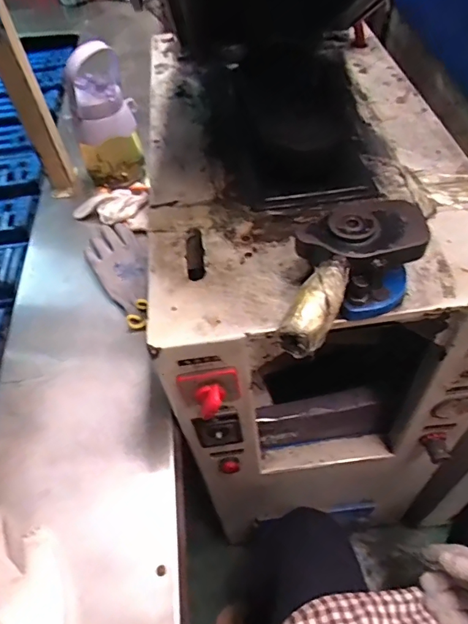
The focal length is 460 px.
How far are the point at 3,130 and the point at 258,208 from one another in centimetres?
87.6

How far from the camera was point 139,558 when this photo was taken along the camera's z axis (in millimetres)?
467

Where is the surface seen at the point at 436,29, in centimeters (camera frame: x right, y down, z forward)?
(36.9, -51.4, 83.1)

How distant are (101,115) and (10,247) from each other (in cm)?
28.1

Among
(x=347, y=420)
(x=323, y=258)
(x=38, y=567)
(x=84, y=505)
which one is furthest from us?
(x=347, y=420)

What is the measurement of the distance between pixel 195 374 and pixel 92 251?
1.155ft

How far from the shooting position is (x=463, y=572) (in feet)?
1.79

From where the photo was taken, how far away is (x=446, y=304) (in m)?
0.43

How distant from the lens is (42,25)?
1787 millimetres

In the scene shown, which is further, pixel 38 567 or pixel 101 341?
pixel 101 341

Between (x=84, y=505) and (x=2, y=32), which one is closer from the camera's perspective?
(x=84, y=505)

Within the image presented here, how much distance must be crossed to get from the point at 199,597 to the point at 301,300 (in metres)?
0.86

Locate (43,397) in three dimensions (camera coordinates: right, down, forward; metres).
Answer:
(-0.237, 0.106, 0.568)

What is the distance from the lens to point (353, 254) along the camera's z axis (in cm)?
38.9

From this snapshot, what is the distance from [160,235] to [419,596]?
1.825ft

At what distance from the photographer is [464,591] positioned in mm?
582

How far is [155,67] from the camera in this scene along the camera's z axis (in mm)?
820

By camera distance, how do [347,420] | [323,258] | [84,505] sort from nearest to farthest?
1. [323,258]
2. [84,505]
3. [347,420]

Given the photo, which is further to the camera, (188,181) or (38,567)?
(188,181)

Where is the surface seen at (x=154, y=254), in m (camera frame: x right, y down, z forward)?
(-0.087, -0.063, 0.502)

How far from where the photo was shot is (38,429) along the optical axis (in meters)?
0.55

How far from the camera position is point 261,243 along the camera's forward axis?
0.50 m

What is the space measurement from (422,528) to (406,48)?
105.7cm
